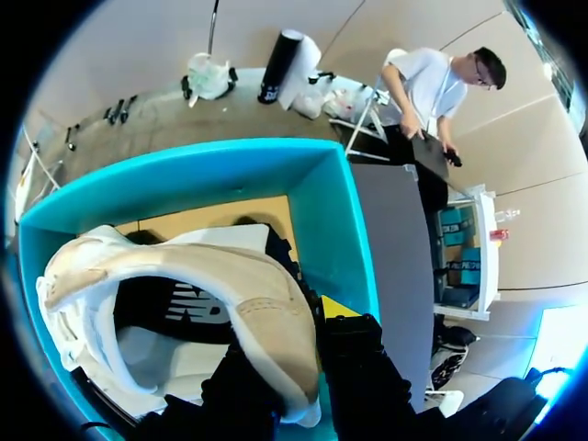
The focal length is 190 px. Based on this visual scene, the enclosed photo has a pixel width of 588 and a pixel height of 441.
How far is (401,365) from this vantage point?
0.316 metres

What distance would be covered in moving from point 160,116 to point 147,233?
124.1 centimetres

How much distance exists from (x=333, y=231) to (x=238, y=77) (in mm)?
1514

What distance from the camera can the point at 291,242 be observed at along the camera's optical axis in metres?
0.258

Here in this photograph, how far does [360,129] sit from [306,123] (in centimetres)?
39.7

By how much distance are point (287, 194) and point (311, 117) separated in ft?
3.958

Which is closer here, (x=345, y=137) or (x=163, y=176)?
(x=163, y=176)

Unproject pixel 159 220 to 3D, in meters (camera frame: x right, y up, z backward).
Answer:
(-0.187, 0.007, -0.193)

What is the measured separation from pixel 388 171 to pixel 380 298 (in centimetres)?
25.2

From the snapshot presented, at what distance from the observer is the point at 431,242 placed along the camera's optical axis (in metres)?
1.135

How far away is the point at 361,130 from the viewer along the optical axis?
1.033 meters

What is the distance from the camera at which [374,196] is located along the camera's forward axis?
34.2 cm

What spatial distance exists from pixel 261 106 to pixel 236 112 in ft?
0.594

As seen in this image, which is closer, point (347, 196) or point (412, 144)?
point (347, 196)

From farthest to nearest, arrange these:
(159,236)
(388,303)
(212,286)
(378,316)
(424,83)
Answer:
(424,83) → (388,303) → (159,236) → (378,316) → (212,286)

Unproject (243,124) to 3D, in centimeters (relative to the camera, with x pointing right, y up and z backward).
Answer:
(-40.2, 63.6, -104.9)

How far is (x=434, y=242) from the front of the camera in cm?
111.7

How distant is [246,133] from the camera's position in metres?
1.052

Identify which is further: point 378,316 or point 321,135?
point 321,135

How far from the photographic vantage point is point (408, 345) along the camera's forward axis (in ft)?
1.075

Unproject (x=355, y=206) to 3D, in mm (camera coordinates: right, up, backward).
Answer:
(35, 14, -138)

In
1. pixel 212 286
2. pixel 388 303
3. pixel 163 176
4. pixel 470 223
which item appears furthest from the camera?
pixel 470 223

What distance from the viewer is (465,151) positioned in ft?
4.424
